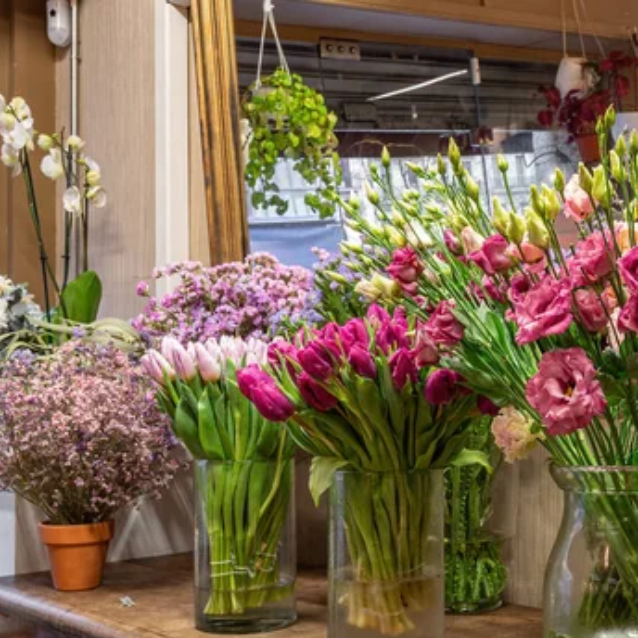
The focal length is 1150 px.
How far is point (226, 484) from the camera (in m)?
1.28
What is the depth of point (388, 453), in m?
1.09
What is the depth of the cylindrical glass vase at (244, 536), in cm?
127.2
